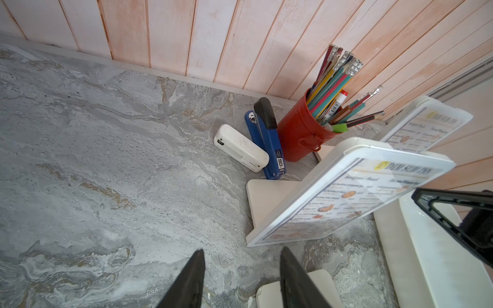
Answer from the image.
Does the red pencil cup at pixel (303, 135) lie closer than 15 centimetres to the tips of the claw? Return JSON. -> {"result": false}
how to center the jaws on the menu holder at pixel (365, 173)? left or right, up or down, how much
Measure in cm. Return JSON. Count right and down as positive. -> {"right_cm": 11.8, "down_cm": 0.0}
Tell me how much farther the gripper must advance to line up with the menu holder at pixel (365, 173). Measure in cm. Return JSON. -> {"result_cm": 7.8}
